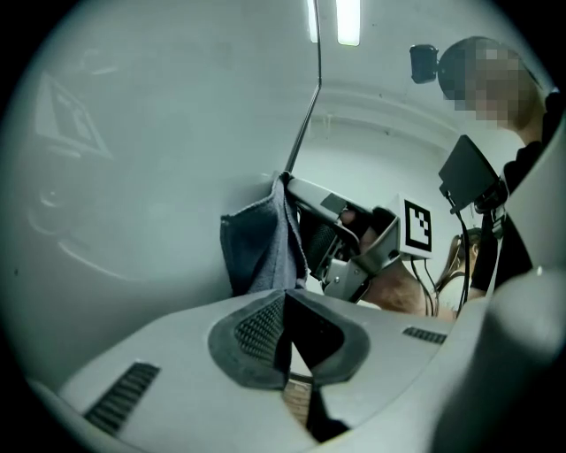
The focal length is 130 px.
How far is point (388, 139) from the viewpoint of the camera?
1.42 metres

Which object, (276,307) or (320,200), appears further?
(320,200)

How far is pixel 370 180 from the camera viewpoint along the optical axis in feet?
4.41

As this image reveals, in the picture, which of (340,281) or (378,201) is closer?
(340,281)

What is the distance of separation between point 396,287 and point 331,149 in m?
1.84

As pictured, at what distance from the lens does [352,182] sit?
1.38 m

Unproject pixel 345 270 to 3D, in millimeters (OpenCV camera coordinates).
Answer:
(65, 47, 130)

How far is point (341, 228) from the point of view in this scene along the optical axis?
5.14 inches

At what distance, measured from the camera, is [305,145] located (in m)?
1.63

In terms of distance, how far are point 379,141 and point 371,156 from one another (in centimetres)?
35.9

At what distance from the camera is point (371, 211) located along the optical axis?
121mm

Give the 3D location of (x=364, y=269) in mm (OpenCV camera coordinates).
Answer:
(83, 45, 121)

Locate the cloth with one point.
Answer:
[261,248]

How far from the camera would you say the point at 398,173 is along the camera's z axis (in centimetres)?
128.8

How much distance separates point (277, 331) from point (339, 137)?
210.7cm

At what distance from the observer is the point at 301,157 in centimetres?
159.3

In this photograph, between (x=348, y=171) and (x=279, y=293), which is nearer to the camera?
(x=279, y=293)

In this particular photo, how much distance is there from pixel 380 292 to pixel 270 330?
12.6 cm
